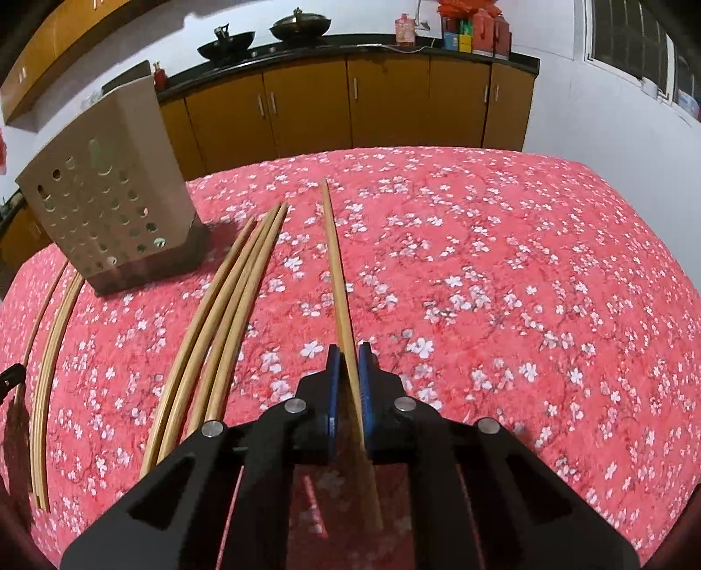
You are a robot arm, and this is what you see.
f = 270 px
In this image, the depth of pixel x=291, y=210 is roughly 21.8 cm.
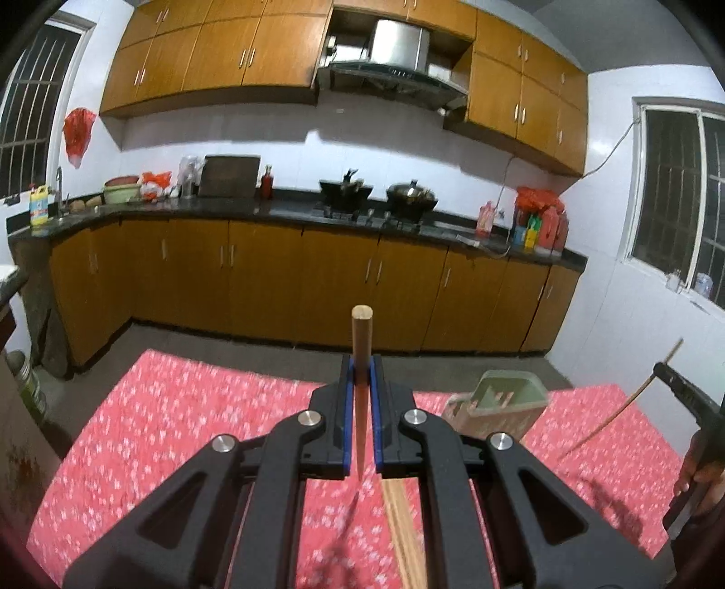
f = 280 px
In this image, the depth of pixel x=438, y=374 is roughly 156.4 cm.
